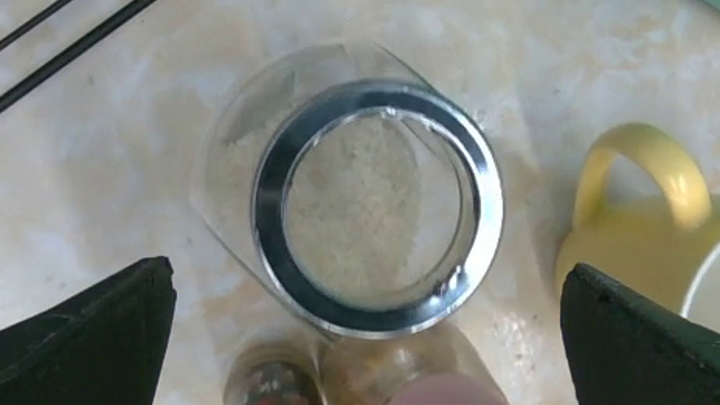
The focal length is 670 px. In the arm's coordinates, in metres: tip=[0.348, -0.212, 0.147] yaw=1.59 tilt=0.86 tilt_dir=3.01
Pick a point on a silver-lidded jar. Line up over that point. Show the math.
Silver-lidded jar: at (337, 109)
Going straight down, the gripper lands at: (340, 264)
Gap right in the image ≈ -0.001 m
Gap up in the image ≈ 0.041 m
Image right, in the arm's axes = (cos(yaw), sin(yaw)) = (cos(1.59), sin(1.59)) = (-0.019, 1.000)
Image up, in the arm's axes = (-sin(yaw), cos(yaw)) = (-1.000, -0.019)
Move = gap right × image right + gap up × image up = -0.001 × (-0.019, 1.000) + 0.041 × (-1.000, -0.019) = (-0.041, -0.002) m
New position = tip + move = (0.348, -0.212) + (-0.041, -0.002) = (0.307, -0.214) m
Distance to move = √((-0.041)² + (-0.002)²) = 0.041 m
Lined up before the move (within 0.02 m)? 0.041 ≥ 0.02, so no
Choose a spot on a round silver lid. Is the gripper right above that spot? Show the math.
Round silver lid: at (391, 100)
Going straight down, the gripper lands at: (340, 264)
Gap right in the image ≈ 0.013 m
Gap up in the image ≈ 0.044 m
Image right, in the arm's axes = (cos(yaw), sin(yaw)) = (cos(1.59), sin(1.59)) = (-0.019, 1.000)
Image up, in the arm's axes = (-sin(yaw), cos(yaw)) = (-1.000, -0.019)
Move = gap right × image right + gap up × image up = 0.013 × (-0.019, 1.000) + 0.044 × (-1.000, -0.019) = (-0.044, 0.012) m
New position = tip + move = (0.348, -0.212) + (-0.044, 0.012) = (0.304, -0.200) m
Distance to move = √((-0.044)² + 0.012²) = 0.046 m
Lined up (within 0.02 m)? 0.046 ≥ 0.02, so no
